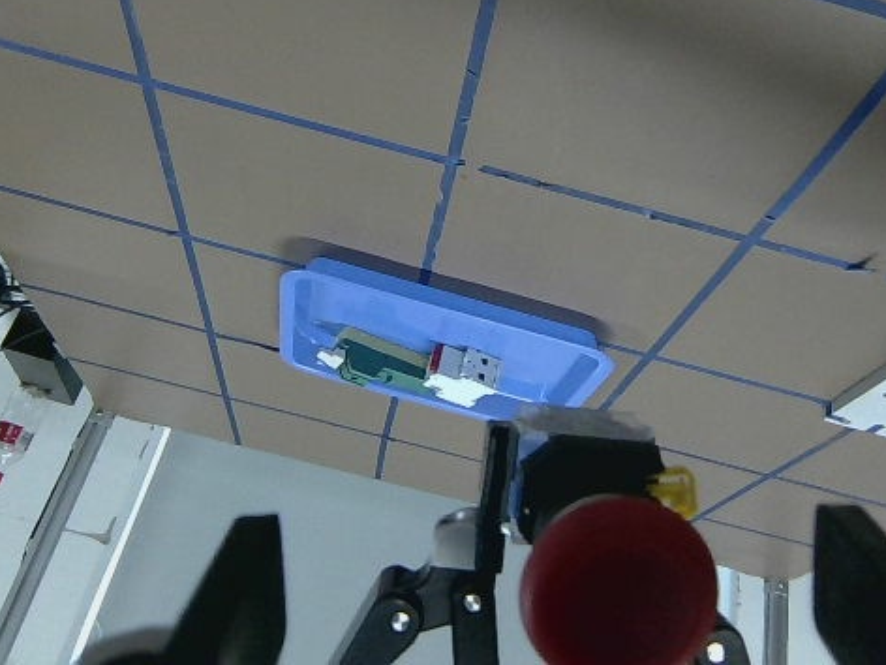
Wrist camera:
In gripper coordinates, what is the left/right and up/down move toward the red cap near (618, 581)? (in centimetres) 1.8 right, 2.3 down
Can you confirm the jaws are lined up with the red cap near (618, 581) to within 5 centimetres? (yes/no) yes
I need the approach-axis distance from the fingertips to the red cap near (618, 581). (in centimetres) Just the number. 2.2
